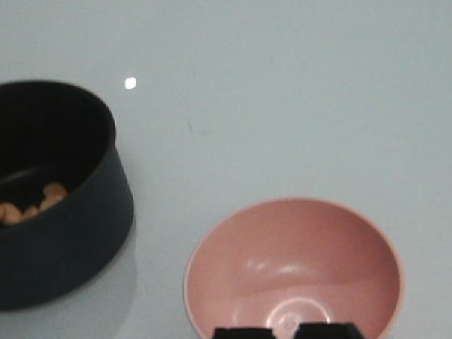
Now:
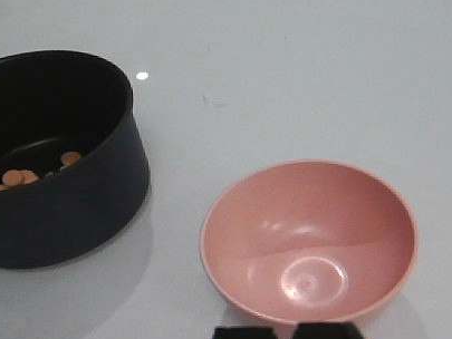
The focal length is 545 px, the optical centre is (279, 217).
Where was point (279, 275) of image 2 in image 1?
[264, 318]
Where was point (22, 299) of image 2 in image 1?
out of view
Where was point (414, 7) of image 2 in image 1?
[399, 29]
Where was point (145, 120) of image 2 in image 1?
[128, 144]
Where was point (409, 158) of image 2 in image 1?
[395, 189]
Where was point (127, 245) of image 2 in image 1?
[110, 284]
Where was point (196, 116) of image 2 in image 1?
[181, 145]
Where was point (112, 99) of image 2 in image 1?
[94, 132]
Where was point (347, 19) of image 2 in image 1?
[333, 42]
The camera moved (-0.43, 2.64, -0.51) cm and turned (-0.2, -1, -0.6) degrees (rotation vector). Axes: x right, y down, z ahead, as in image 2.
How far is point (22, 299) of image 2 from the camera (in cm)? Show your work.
Match in image 1: out of view, so can't triangulate
Depth ≈ 40.3 cm
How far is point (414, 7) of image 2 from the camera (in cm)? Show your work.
Match in image 1: (399, 29)
Lens distortion: small
Corrected for the turn = (399, 29) rotated by (0.2, 1, 0.6) degrees = (411, 27)
Shift in y = 27 - 7 = 20 px
Pixels from centre = 27 - 217 = -190 px
Depth = (focal length * move down - pixels from centre * move ahead) / shift = (545 * 2.64 - (-190) * (-0.51)) / 20 = (1438.8 - 96.9) / 20 = 1341.9 / 20 = 67.1 cm
